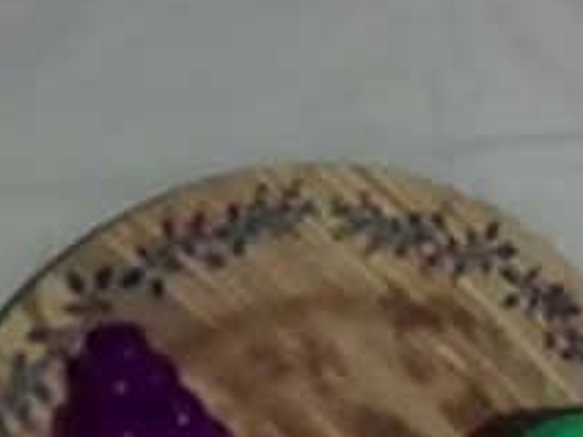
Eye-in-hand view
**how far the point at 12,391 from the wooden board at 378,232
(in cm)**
15.5 centimeters

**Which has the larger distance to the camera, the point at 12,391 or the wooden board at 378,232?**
the wooden board at 378,232

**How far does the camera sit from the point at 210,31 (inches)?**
17.0 inches

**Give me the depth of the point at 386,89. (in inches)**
17.8 inches

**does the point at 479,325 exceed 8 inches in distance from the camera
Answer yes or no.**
yes

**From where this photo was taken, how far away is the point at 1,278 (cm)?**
38.0 centimeters

